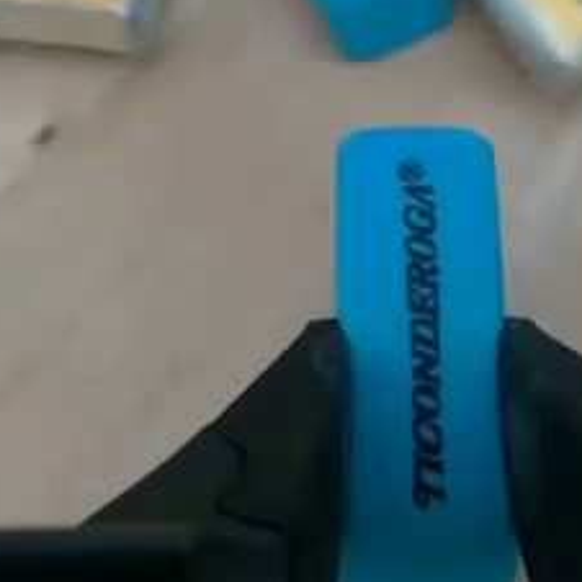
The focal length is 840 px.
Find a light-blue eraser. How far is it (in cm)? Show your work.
Pixel: (421, 222)
Endpoints: (349, 365), (498, 363)
Span in the image = sqrt((498 - 349)^2 + (365 - 363)^2) = 149 px
Physical span: about 1.6 cm
Depth = focal length * physical span / span in the image = 840 * 1.6 / 149 = 9.0 cm
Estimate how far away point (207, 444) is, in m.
0.07
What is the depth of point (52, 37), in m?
0.14
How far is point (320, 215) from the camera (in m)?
0.13
